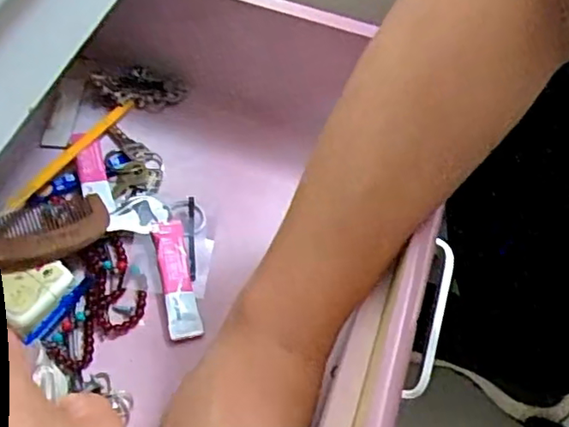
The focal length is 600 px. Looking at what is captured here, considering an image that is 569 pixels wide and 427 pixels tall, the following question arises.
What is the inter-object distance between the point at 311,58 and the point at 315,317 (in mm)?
205

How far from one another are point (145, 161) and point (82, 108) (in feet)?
0.234

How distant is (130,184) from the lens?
0.433 meters

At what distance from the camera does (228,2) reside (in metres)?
0.407

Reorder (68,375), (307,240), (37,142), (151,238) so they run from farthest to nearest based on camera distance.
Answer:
(37,142), (151,238), (68,375), (307,240)

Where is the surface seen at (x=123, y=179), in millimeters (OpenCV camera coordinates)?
(-117, -25, 435)

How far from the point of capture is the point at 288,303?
29.6cm

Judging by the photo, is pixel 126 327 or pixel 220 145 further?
pixel 220 145

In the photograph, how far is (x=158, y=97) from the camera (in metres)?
0.476

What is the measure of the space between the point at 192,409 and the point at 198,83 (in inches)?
10.65

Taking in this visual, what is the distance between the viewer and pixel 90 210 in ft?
1.314

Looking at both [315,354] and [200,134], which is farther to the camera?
[200,134]

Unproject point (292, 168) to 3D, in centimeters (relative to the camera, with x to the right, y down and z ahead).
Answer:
(0.6, -3.4, 45.2)

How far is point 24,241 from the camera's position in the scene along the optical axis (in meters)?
0.371

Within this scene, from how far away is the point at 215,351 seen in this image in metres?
0.296

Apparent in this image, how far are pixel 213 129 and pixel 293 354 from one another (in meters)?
0.231

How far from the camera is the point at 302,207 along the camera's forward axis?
286 mm

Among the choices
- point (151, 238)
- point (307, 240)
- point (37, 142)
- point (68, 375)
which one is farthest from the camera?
point (37, 142)

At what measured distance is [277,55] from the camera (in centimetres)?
42.7

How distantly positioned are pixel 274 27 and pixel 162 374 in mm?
240

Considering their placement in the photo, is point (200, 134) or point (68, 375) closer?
point (68, 375)

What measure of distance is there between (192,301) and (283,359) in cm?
10.9

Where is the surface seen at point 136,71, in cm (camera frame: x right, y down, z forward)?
(-11.9, -11.5, 48.3)
